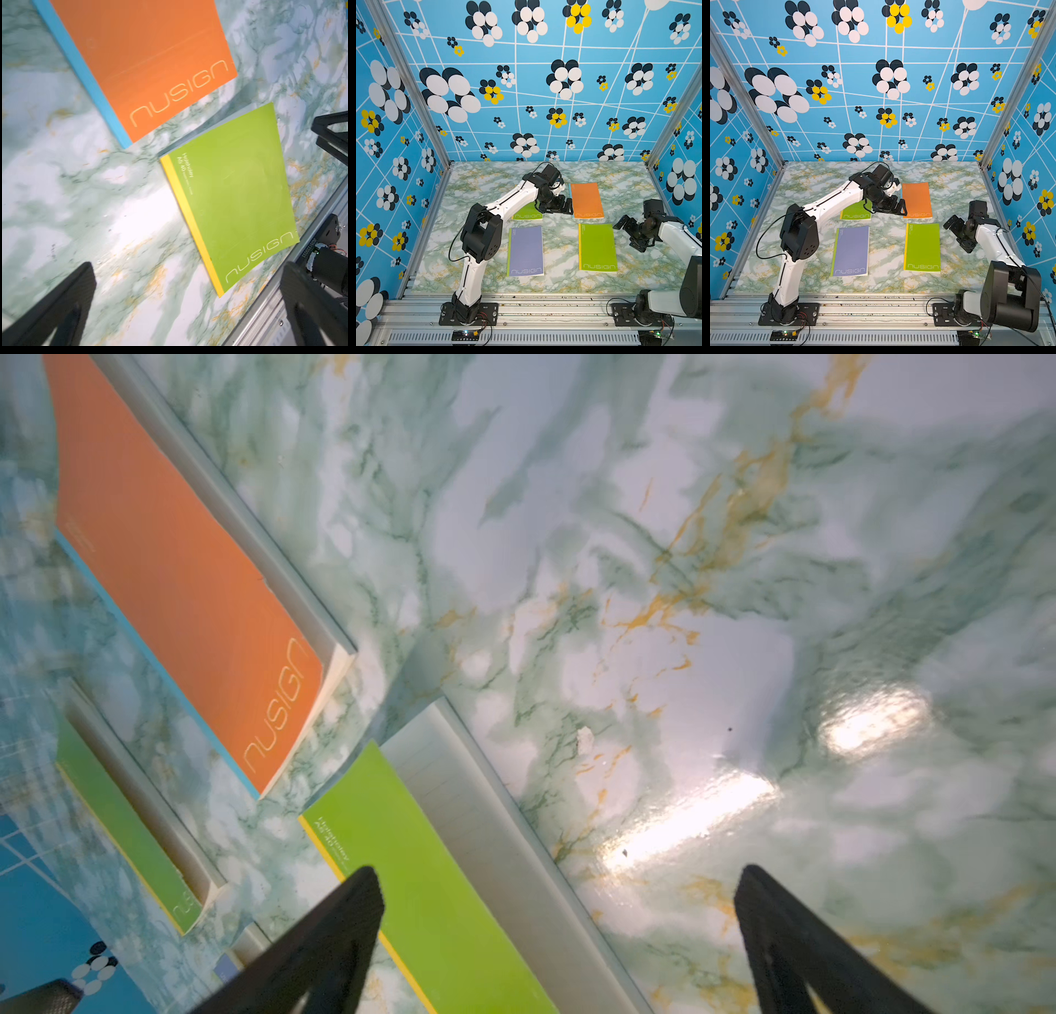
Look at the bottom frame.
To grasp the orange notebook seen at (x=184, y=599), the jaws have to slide left.
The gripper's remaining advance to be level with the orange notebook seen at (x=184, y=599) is 13 centimetres.
